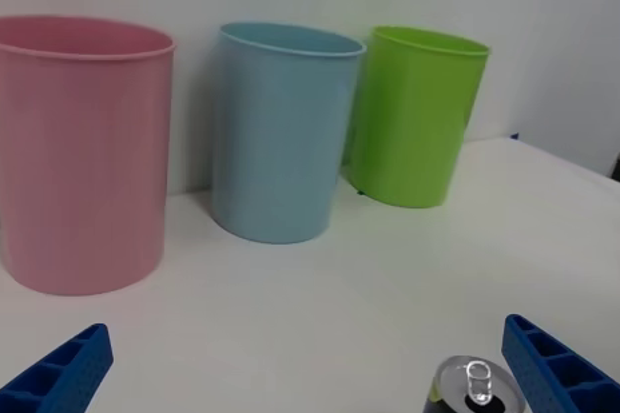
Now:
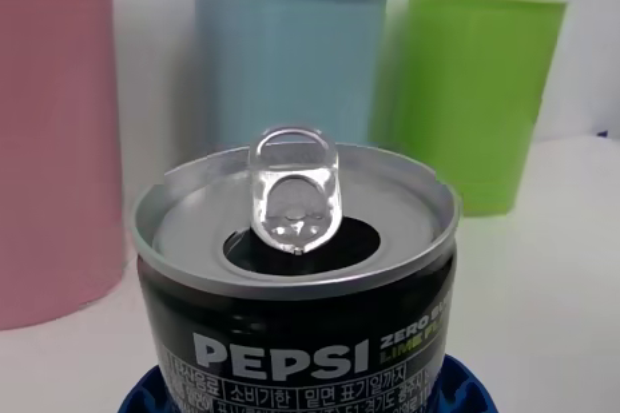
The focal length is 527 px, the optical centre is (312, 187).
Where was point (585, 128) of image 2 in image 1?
[502, 131]
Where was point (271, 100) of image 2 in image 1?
[279, 130]
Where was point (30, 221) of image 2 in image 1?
[115, 222]
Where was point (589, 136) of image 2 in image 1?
[505, 138]
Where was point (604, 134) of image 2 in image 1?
[516, 136]
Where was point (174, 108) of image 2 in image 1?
[186, 124]
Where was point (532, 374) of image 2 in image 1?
[457, 321]
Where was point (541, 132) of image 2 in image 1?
[467, 135]
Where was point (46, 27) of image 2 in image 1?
[139, 89]
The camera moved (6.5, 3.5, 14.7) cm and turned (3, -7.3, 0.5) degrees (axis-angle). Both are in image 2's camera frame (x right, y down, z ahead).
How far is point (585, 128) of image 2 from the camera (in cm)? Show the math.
In image 1: (502, 131)
Lens distortion: small
Without the rotation = (502, 131) rotated by (-3, 7.3, -0.5) degrees = (581, 154)
Parallax in y = 154 - 128 = 26 px
Pixels from centre = 154 - 187 = -33 px
Depth = (focal length * move down - pixels from centre * move ahead) / parallax = (527 * 3.5 - (-33) * 14.7) / 26 = (1844.5 - (-485.1)) / 26 = 2329.6 / 26 = 89.6 cm
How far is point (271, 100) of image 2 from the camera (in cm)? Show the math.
In image 1: (279, 130)
Lens distortion: small
Without the rotation = (279, 130) rotated by (-3, 7.3, -0.5) degrees = (346, 158)
Parallax in x = 346 - 271 = 75 px
Pixels from centre = 346 - 312 = 34 px
Depth = (focal length * move right - pixels from centre * move ahead) / parallax = (527 * 6.5 - 34 * 14.7) / 75 = (3425.5 - 499.8) / 75 = 2925.7 / 75 = 39.0 cm
